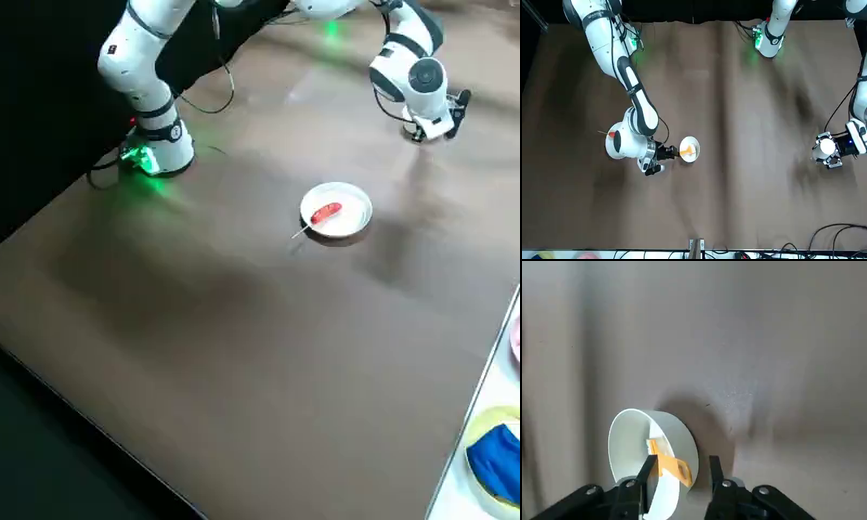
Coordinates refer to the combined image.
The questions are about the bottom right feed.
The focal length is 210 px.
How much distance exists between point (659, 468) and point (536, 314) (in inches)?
19.45

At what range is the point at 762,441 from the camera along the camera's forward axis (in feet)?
0.583

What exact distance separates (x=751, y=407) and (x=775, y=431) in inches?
1.09

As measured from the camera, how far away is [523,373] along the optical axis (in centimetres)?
60.0

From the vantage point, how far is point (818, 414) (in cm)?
15.0

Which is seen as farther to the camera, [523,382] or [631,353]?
[523,382]

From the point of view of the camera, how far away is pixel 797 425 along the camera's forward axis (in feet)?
0.522

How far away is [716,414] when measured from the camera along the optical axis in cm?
20.3

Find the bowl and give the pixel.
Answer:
(685,434)

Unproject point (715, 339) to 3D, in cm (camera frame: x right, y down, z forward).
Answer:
(1.8, -4.9, 19.5)

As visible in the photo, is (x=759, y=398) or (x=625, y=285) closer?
(x=759, y=398)

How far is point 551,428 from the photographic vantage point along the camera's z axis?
1.655ft

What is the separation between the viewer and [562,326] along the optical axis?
40.0 centimetres

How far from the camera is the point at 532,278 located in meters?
0.471

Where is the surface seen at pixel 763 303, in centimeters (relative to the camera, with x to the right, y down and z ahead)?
(5.4, -7.0, 16.4)

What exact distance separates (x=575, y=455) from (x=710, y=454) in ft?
1.147

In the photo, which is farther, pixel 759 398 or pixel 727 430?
pixel 727 430

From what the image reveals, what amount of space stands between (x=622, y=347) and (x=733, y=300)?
6.76 inches
